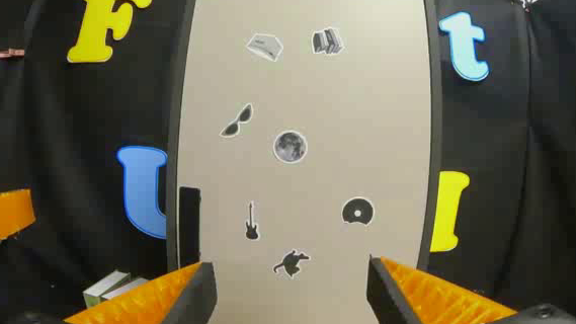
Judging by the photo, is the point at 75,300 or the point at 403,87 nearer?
the point at 403,87

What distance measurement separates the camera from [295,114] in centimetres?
44.4

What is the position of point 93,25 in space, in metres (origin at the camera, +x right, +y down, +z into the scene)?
(-0.673, -0.503, 0.874)

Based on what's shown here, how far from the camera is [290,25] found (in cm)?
44.2

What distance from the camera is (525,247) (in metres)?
0.925

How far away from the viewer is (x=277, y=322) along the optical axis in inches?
18.23

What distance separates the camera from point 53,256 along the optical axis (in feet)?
2.942

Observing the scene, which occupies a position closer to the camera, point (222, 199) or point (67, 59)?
point (222, 199)

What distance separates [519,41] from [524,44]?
0.094ft

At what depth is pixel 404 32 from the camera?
0.423 m

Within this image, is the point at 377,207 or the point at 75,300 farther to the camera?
the point at 75,300

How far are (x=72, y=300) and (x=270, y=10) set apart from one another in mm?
1255

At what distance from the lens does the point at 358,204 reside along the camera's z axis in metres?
0.439

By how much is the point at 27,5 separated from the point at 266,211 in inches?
51.09

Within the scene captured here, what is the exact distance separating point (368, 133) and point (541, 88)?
1002 millimetres

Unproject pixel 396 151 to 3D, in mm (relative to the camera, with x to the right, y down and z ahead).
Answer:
(149, -14, 430)

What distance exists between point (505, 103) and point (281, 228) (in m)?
1.003

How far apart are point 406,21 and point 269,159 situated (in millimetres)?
310

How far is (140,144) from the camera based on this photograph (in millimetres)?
905

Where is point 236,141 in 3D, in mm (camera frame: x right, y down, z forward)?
(-73, -32, 453)

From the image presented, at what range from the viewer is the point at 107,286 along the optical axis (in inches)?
25.29
